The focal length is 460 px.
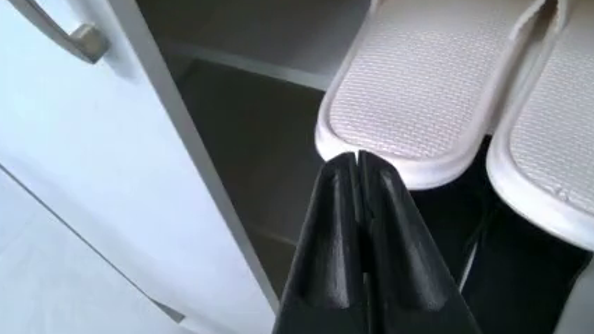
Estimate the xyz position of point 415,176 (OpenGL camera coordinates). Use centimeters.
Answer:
(5.6, -0.5, -21.4)

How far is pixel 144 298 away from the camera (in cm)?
85.2

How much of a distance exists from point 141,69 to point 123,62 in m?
0.016

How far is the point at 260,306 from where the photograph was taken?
56.1 centimetres

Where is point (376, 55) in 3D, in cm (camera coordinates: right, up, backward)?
(4.2, 6.0, -24.5)

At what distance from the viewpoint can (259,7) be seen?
0.331 metres

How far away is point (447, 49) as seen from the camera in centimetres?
23.7

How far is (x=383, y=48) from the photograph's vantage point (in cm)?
24.6

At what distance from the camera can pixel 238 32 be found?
12.65 inches

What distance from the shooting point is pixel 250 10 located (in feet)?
1.089

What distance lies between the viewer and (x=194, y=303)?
2.254 feet

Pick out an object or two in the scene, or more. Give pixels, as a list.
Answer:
- metal handle [34, 6]
